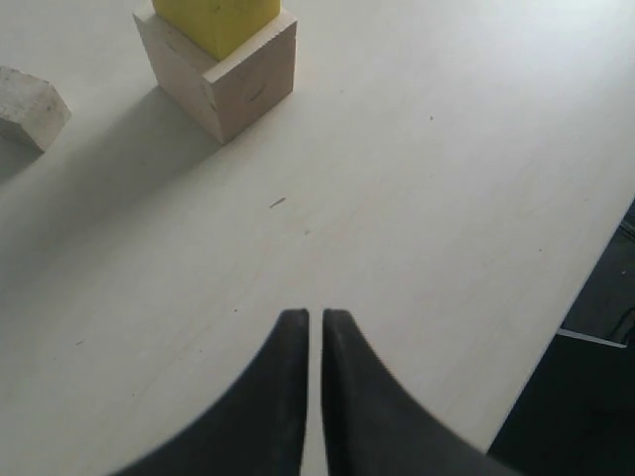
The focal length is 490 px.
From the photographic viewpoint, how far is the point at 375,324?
34.3cm

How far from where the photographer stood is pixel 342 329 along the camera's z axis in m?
0.104

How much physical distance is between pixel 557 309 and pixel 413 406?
0.325 meters

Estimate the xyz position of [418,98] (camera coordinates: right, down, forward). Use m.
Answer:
(0.087, -0.100, 0.418)

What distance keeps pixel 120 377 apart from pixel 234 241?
115mm

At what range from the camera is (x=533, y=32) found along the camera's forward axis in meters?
0.454

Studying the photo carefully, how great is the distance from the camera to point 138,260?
347mm

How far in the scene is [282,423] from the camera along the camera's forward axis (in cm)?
7.0

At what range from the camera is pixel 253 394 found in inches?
3.10

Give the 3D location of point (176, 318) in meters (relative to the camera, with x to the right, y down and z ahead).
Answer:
(-0.096, 0.070, 0.334)

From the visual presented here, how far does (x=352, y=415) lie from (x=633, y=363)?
59.0 cm

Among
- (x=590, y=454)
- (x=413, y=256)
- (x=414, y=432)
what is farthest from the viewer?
(x=590, y=454)

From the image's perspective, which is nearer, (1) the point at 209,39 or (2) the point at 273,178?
(1) the point at 209,39

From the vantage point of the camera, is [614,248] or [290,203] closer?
[290,203]

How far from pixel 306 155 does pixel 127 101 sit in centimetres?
15.0

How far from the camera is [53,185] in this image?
363mm

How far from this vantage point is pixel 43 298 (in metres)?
0.333

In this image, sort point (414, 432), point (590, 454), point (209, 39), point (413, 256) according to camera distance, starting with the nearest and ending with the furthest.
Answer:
point (414, 432)
point (209, 39)
point (413, 256)
point (590, 454)

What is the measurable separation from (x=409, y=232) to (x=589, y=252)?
0.139 metres

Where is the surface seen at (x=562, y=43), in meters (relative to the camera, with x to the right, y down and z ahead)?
(0.226, -0.159, 0.452)

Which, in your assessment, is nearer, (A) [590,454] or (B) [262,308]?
(B) [262,308]

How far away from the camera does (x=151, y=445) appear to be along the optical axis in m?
0.305

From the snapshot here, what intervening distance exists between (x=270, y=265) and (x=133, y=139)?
0.148 metres
